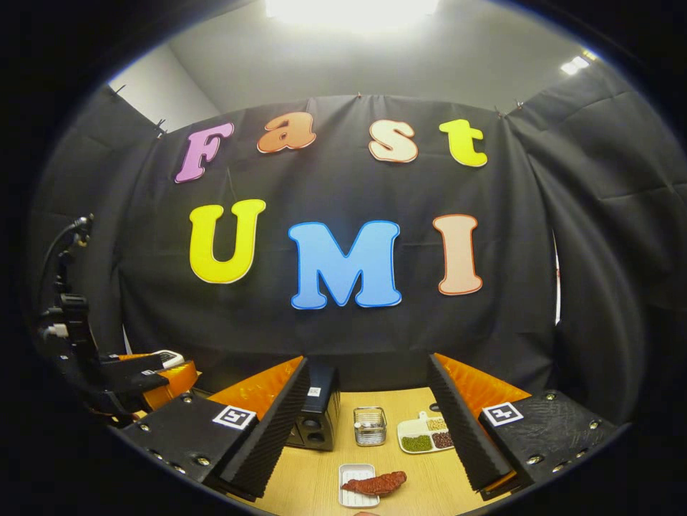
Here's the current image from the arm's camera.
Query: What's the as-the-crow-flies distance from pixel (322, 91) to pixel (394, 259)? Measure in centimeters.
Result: 97.8 centimeters
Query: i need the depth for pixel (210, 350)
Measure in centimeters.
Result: 68.8 centimeters
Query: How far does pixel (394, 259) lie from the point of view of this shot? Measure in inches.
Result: 28.2 inches
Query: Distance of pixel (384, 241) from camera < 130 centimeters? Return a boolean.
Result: True
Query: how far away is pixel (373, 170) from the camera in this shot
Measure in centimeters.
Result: 75.0 centimeters
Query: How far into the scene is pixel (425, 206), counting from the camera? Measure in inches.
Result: 28.8 inches
